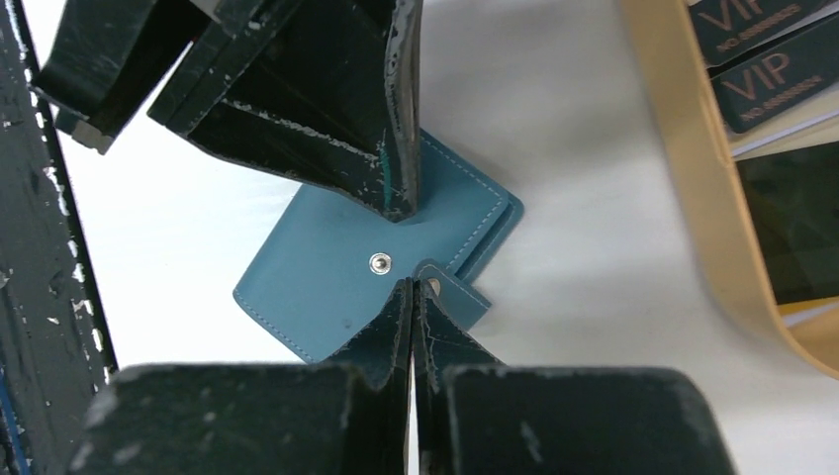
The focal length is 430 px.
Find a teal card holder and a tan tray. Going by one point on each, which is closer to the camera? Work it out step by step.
Teal card holder: at (336, 254), depth ≈ 17.4 cm
Tan tray: at (656, 19), depth ≈ 13.5 cm
Depths: 13.5 < 17.4
Answer: tan tray
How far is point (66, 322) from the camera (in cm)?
21.1
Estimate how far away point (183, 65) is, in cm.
8.9
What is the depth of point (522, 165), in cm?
17.5
